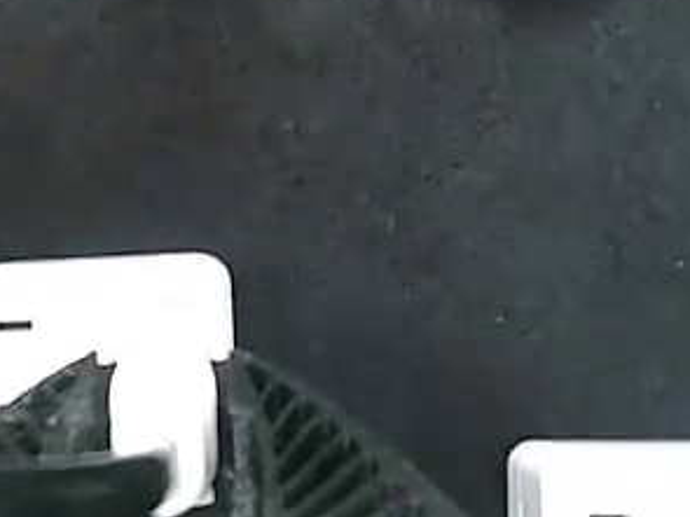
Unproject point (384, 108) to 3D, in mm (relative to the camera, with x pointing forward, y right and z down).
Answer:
(170, 6, -24)

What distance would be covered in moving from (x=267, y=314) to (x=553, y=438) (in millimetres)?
48

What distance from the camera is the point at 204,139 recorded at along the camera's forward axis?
0.168m

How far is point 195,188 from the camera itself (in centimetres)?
16.8

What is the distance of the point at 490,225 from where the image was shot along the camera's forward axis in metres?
0.170

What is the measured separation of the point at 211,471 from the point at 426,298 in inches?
2.29

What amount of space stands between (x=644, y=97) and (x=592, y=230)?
0.88 inches

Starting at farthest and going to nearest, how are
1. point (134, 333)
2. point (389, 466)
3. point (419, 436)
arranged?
point (419, 436)
point (134, 333)
point (389, 466)

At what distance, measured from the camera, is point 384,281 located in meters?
0.169

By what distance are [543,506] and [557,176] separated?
52 millimetres

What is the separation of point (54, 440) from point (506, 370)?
3.19 inches

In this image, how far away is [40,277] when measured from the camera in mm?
156

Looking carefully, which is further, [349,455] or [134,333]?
[134,333]

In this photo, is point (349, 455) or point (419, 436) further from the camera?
point (419, 436)

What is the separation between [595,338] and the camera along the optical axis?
0.171 metres

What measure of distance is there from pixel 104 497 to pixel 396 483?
0.029 meters

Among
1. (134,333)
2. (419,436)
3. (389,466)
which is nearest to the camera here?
(389,466)

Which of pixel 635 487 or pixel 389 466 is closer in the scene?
pixel 389 466

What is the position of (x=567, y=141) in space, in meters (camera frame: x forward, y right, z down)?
(0.171, 0.035, -0.018)

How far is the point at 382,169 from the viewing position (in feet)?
0.556

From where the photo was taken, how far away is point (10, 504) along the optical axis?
0.285 ft

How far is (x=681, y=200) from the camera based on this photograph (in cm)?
17.2

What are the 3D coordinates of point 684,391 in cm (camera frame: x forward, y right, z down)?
(17.1, 5.2, 2.1)
